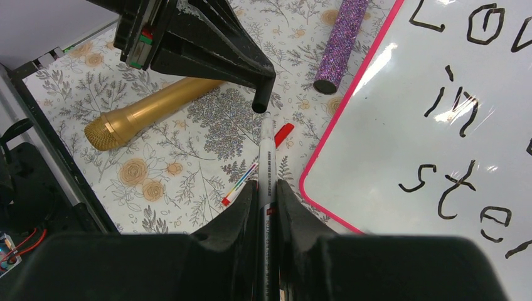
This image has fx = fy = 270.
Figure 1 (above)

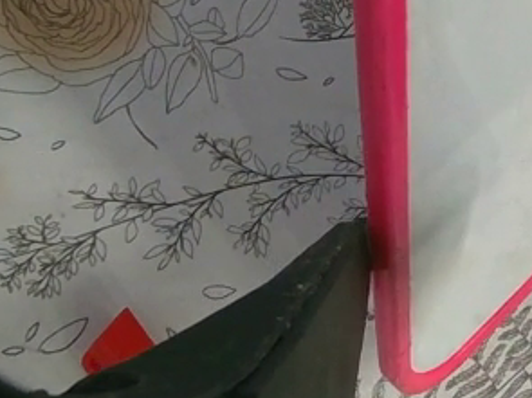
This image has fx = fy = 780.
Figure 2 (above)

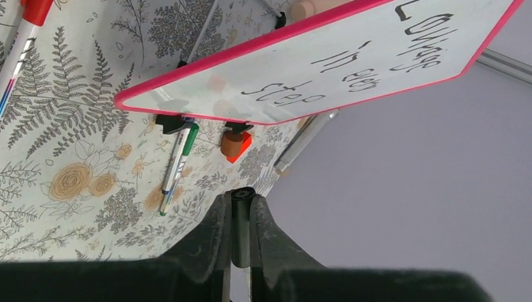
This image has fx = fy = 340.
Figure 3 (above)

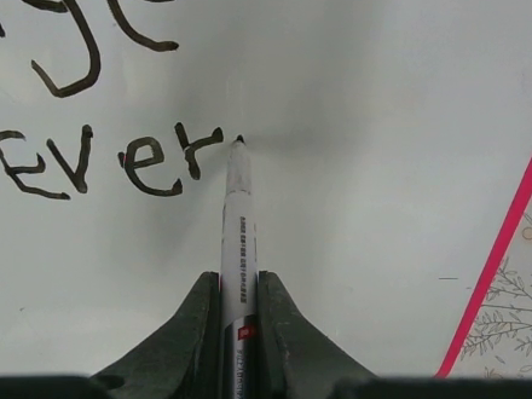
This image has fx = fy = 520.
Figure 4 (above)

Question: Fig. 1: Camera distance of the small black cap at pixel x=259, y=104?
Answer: The depth of the small black cap at pixel x=259, y=104 is 7.5 inches.

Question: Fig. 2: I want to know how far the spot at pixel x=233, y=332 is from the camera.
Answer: Seen from the camera, the spot at pixel x=233, y=332 lies at a depth of 3.8 inches.

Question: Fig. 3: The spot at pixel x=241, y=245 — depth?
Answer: From the look of it, the spot at pixel x=241, y=245 is 4.8 inches from the camera.

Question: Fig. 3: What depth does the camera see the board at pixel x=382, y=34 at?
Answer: The board at pixel x=382, y=34 is at a depth of 9.0 inches.

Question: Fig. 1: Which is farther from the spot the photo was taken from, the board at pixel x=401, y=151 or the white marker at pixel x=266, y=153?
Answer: Comparing the white marker at pixel x=266, y=153 and the board at pixel x=401, y=151, the more distant object is the board.

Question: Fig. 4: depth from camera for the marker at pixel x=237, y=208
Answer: Relative to the camera, the marker at pixel x=237, y=208 sits at a depth of 5.9 inches.

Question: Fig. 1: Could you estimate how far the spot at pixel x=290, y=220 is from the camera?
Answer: The range from the camera to the spot at pixel x=290, y=220 is 3.5 inches.

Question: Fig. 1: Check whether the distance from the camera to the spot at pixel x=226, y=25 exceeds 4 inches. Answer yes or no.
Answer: yes

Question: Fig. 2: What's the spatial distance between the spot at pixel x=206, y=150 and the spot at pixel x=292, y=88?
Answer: Straight-line distance, the spot at pixel x=206, y=150 to the spot at pixel x=292, y=88: 1.2 inches.

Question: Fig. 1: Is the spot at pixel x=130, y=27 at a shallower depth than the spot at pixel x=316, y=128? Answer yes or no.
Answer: yes

